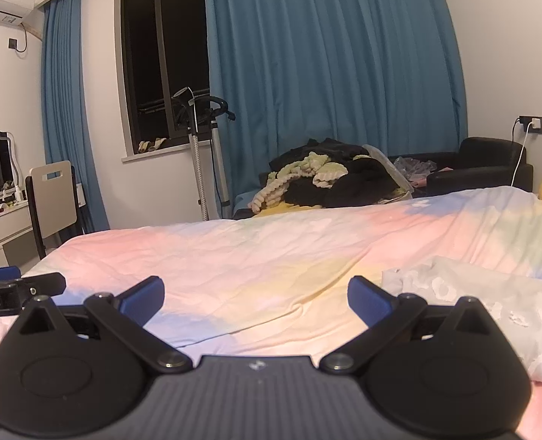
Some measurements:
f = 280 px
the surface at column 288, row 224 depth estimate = 0.690 m.
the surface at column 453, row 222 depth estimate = 0.526 m.
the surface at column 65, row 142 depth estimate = 1.599 m.
